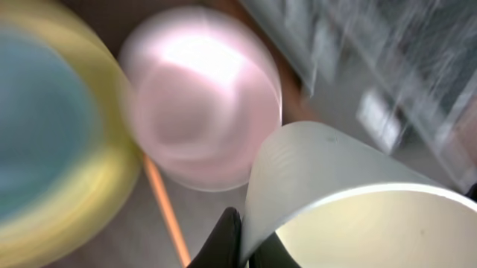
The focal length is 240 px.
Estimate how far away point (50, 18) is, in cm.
19.1
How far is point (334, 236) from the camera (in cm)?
11.8
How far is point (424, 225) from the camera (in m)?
0.09
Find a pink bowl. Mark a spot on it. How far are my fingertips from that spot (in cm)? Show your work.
Where the fingertips would meet: at (237, 220), depth ≈ 9.5 cm
Pink bowl: at (203, 97), depth ≈ 23.1 cm
Forward = object depth - fingertip depth = 23.1 - 9.5 = 13.6 cm
Right of the fingertips ≈ -3.4 cm
Down from the fingertips ≈ -7.0 cm
Total distance = √(forward² + right² + down²) = √(13.6² + (-3.4)² + (-7.0)²) = 15.7 cm
